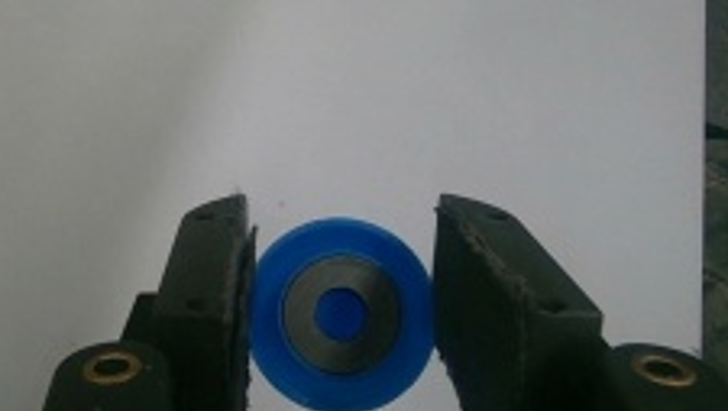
Check: point <710, 101> nearer than 800 millimeters to camera? Return JSON.

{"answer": false}

depth of point <37, 82>
Answer in millimeters. Return JSON.

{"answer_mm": 222}

What is the distance between the camera and point <561, 202> (millimeters)? Return JSON.

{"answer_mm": 236}

depth of point <312, 344>
Answer in millimeters. Return JSON.

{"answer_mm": 87}

How far would I have to move to get from point <37, 82> to point <710, 101> in a straight line (millimeters)? Return JSON.

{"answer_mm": 1171}

Who is nearer to the camera, point <153, 4> or point <383, 289>? Return JSON.

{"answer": "point <383, 289>"}

Distance between point <561, 202> and point <312, 344> please
Answer in millimeters. Return JSON.

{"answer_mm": 165}

